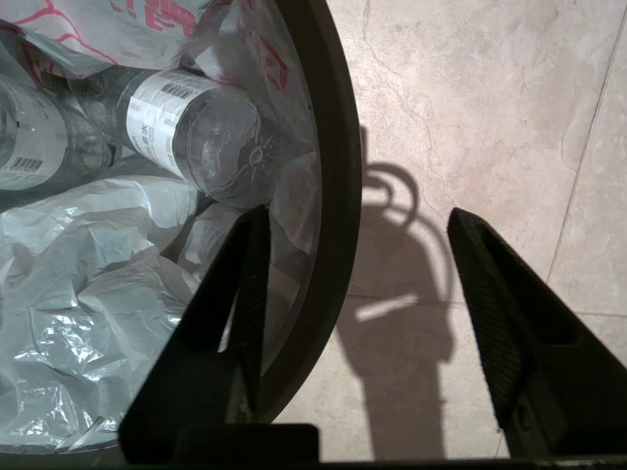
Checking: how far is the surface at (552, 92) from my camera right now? 387 mm
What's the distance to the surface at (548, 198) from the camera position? 422 mm
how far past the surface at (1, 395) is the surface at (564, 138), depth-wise 233 mm
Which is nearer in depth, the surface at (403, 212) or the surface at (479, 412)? the surface at (403, 212)
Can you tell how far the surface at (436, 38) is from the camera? 372 mm
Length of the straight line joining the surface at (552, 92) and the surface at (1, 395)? 457 mm
